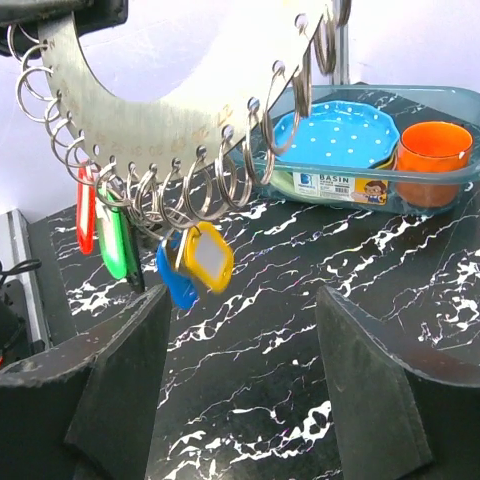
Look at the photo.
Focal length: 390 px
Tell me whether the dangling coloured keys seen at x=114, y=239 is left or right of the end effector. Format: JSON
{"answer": "left"}

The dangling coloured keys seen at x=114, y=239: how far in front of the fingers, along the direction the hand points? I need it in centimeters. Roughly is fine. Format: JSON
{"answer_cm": 4}

